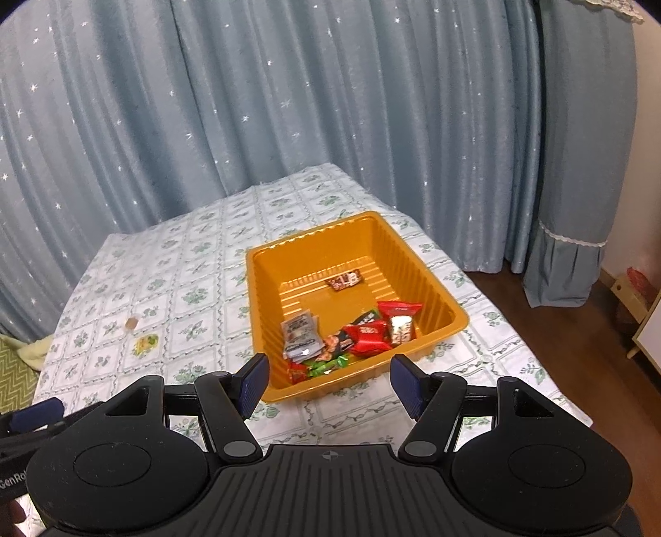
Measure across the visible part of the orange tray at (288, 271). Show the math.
Physical size ≈ 21.7 cm
Edge pixels: (252, 334), (431, 272)
Apparent size = √((431 - 252)² + (334 - 272)²) = 189 px
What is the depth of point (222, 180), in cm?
87.3
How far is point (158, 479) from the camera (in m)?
0.04
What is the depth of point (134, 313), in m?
0.53
